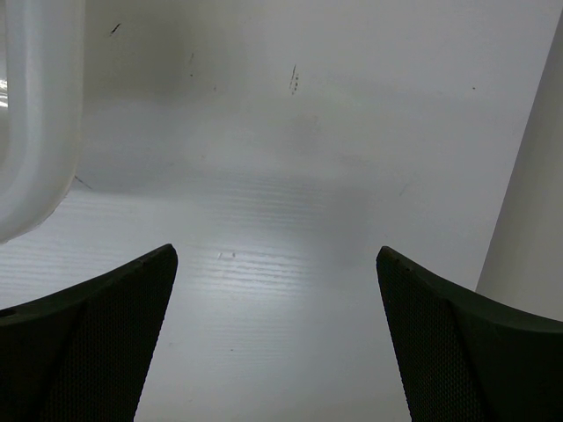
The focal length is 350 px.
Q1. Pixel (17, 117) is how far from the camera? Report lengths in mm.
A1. About 102 mm.

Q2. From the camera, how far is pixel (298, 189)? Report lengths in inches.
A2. 10.6 in, roughly.

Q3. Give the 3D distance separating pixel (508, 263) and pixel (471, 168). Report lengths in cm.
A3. Around 11.6 cm, point to point.

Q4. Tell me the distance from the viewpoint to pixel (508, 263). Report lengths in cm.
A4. It's roughly 35.1 cm from the lens.

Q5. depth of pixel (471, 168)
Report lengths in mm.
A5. It's 313 mm away.

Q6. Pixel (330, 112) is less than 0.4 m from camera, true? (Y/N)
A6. Y

